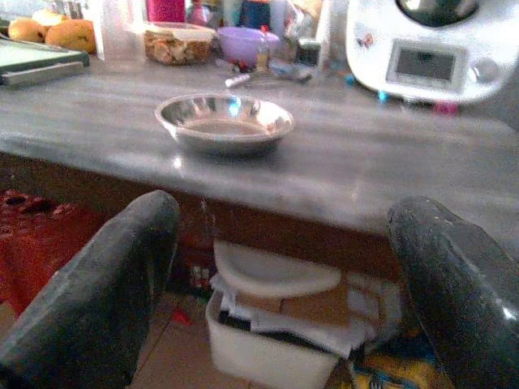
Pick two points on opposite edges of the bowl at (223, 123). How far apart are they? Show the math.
Physical span ~ 13.0 cm
Opposite edges: (155, 115), (289, 132)
Apparent span = sqrt((289 - 155)**2 + (132 - 115)**2) = 135 px
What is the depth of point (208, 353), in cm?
88.0
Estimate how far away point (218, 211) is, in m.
0.285
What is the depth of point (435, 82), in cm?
54.6
